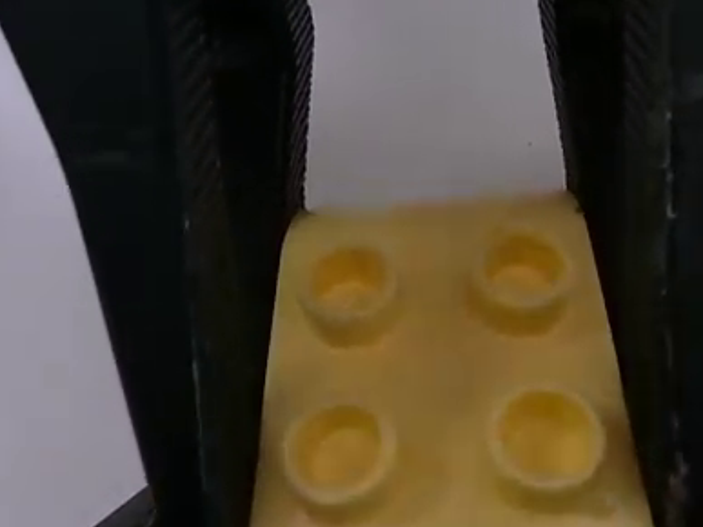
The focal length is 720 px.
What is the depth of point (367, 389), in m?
0.066
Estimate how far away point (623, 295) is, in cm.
6.1
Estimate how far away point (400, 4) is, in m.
0.198
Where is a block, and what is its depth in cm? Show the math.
Location: (447, 466)
Edges: (265, 405), (622, 399)
Span in the image = √((622 - 265)² + (405 - 399)²) = 357 px
Physical span ≈ 3.2 cm
Depth = focal length × physical span / span in the image = 720 × 3.2 / 357 = 6.5 cm
